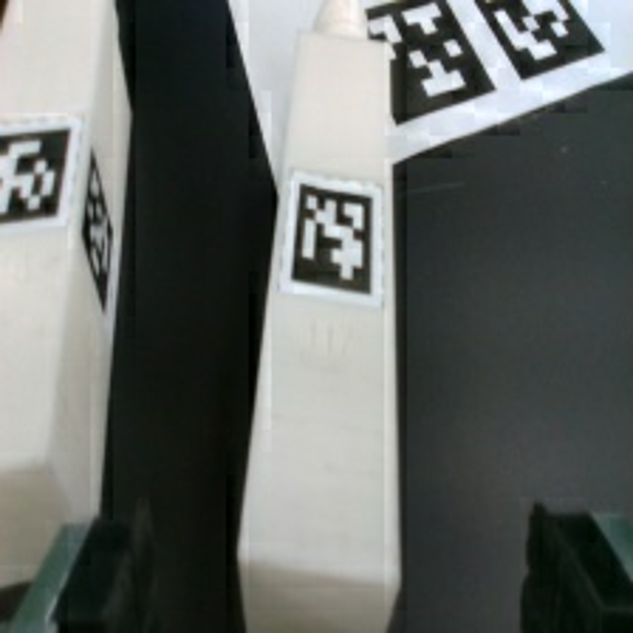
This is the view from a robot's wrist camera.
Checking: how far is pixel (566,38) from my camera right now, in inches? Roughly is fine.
Approximately 8 inches.
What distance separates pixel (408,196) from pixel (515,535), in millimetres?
Just about 75 millimetres.
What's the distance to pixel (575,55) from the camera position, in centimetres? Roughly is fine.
Estimated at 20 centimetres.
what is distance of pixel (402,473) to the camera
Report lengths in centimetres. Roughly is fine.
12 centimetres.
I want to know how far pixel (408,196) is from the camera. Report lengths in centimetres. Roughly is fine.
That's 16 centimetres.
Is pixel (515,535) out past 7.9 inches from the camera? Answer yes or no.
No.
